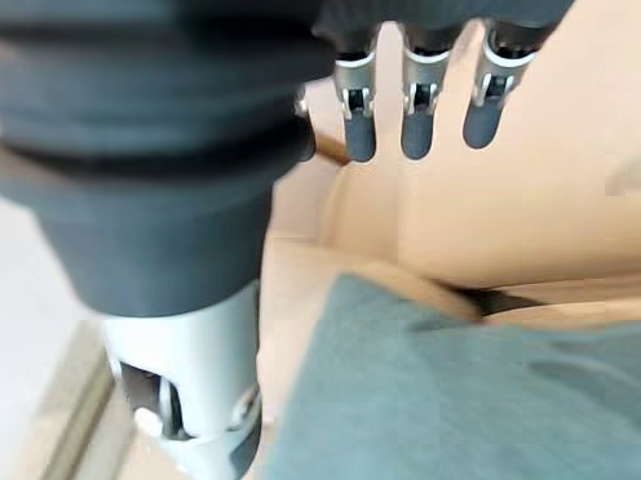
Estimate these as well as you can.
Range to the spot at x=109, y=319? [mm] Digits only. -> 65
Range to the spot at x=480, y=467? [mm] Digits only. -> 206
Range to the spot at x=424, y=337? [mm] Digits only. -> 290
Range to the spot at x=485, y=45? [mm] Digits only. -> 122
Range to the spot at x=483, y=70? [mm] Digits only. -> 135
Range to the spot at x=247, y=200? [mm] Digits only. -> 61
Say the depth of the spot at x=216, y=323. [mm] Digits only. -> 68
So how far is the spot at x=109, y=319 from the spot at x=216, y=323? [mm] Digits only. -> 16
